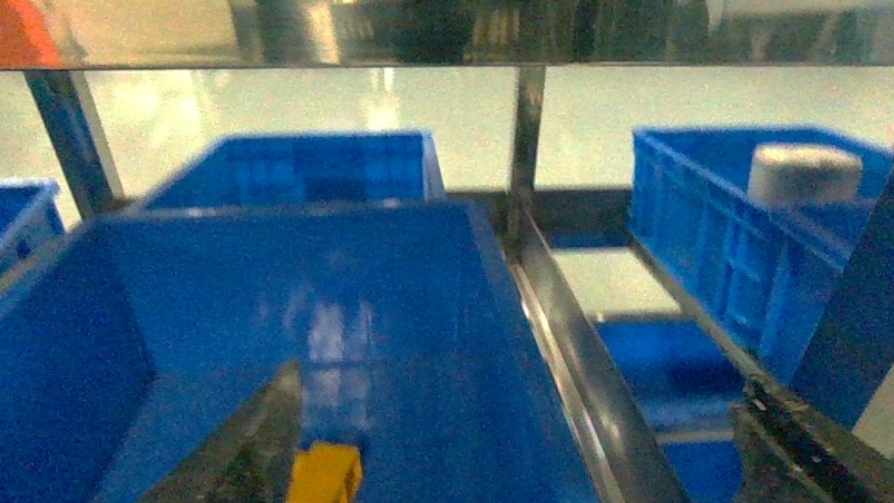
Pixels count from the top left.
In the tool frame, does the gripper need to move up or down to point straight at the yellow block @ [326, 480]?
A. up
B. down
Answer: B
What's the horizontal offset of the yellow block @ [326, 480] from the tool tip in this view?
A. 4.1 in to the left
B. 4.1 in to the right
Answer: A
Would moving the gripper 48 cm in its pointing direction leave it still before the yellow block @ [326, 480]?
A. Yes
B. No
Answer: B
